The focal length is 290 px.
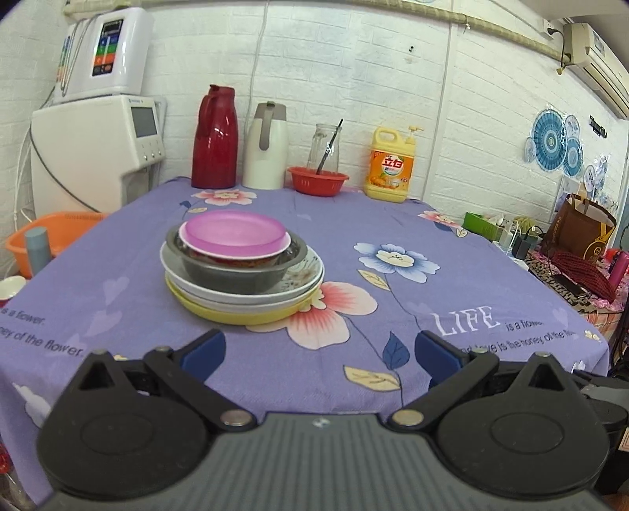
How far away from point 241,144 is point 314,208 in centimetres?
41.2

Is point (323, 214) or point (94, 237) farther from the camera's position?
point (323, 214)

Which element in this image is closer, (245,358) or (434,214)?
(245,358)

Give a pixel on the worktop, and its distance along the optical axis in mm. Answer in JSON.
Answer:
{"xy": [452, 299], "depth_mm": 376}

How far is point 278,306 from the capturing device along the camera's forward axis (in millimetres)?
260

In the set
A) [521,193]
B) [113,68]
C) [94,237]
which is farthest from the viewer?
[521,193]

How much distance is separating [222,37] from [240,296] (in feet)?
3.10

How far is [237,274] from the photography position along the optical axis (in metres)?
0.24

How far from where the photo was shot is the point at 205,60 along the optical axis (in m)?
0.74

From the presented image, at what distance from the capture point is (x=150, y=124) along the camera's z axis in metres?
0.72

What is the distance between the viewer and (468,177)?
1.06m

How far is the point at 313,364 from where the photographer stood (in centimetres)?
23.8

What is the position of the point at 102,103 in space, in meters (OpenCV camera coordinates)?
(-0.604, -0.429, 0.537)

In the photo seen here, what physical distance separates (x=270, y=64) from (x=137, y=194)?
60.5cm

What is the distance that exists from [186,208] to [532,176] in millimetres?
1429

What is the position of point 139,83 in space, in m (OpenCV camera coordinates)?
(-0.572, -0.549, 0.645)

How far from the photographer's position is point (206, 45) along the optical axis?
2.358 feet

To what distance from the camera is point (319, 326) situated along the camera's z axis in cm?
28.9
